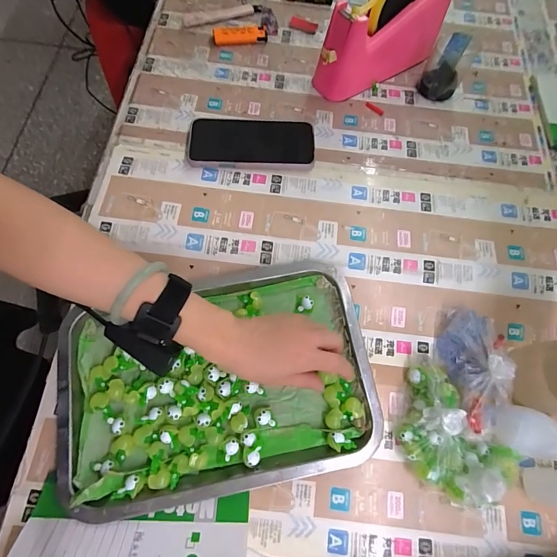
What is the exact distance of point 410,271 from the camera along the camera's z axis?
0.41m

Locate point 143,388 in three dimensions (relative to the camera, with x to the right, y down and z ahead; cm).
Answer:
(-13.6, 11.1, 35.1)

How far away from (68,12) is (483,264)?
1185 millimetres

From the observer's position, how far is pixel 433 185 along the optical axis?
455mm

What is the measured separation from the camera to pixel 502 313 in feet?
1.32

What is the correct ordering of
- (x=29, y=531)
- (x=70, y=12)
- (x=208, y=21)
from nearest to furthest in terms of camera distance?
(x=29, y=531) < (x=208, y=21) < (x=70, y=12)

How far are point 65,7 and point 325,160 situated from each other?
953mm

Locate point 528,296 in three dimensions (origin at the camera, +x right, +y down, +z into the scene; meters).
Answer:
(0.291, 0.021, 0.406)

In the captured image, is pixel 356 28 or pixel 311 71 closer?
pixel 356 28

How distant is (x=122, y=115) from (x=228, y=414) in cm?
41.8

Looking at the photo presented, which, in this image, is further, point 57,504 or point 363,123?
point 363,123

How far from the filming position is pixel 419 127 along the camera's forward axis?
0.49 m

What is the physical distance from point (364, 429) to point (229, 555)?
164 millimetres

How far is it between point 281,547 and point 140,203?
40.0cm

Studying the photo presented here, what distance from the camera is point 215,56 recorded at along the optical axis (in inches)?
20.87

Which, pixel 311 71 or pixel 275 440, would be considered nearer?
pixel 275 440

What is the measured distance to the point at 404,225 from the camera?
16.88 inches

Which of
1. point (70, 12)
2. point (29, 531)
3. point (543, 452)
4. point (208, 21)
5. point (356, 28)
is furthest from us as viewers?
point (70, 12)

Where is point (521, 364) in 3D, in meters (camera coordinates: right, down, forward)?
(0.263, 0.093, 0.377)

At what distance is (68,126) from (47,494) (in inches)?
60.88

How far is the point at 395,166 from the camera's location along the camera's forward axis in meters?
0.47

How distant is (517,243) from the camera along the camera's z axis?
42.5 centimetres

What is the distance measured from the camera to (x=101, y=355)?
380 millimetres
